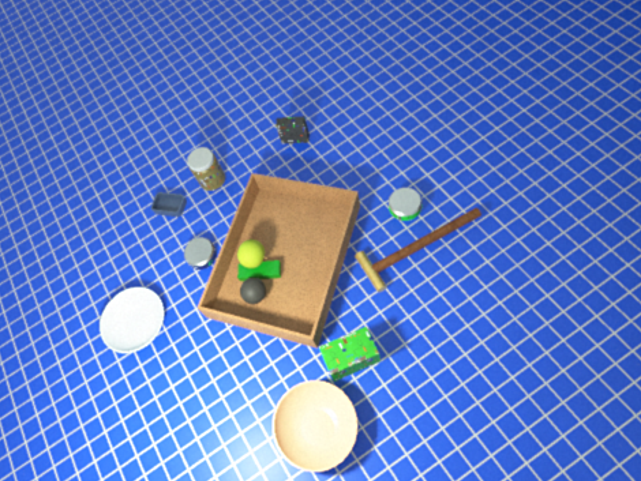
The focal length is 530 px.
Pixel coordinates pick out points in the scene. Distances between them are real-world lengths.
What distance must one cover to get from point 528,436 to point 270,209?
818 millimetres

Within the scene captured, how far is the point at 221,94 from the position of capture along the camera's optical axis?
1.696m

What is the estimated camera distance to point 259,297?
4.306 ft

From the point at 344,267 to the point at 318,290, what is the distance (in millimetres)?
90

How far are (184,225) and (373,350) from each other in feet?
2.142

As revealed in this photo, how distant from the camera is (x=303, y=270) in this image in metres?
1.377

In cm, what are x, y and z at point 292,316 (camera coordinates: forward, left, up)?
(132.6, 7.1, -18.9)

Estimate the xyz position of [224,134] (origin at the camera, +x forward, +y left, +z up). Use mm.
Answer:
(1621, 298, 328)

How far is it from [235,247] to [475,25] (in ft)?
3.317

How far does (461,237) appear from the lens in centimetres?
135.6

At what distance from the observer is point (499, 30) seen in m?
1.634

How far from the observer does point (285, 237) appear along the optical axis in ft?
4.680

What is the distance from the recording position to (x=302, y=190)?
1438 millimetres

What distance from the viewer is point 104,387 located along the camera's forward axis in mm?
1319

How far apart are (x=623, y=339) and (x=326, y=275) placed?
2.189 feet

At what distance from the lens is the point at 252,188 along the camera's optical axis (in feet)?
4.793

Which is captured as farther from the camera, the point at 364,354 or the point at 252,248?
the point at 252,248

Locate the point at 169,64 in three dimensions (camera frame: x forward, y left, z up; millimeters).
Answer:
(1796, 522, 608)

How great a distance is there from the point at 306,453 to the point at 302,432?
1.76 inches

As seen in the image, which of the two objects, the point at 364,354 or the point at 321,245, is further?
the point at 321,245
